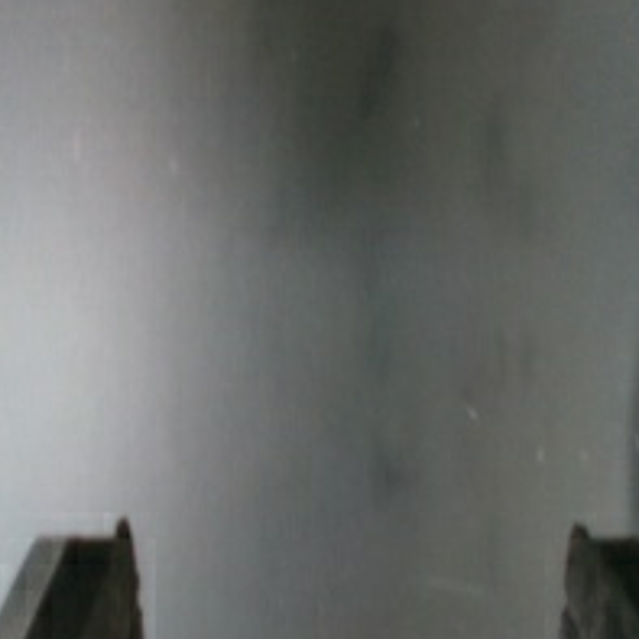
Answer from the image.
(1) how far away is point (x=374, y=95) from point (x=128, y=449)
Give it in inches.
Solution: 3.5
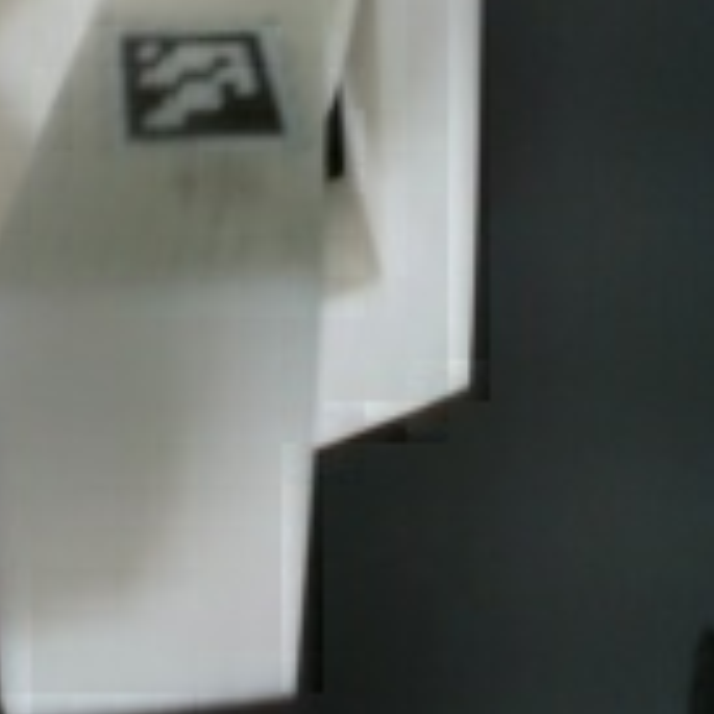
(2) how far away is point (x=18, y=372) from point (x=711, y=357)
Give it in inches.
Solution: 8.2
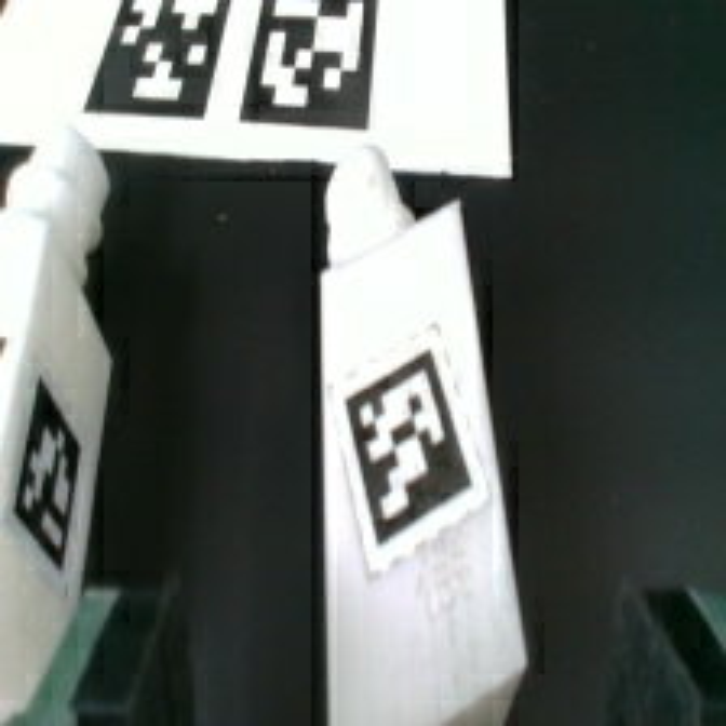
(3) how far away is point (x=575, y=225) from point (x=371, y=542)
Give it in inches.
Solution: 4.2
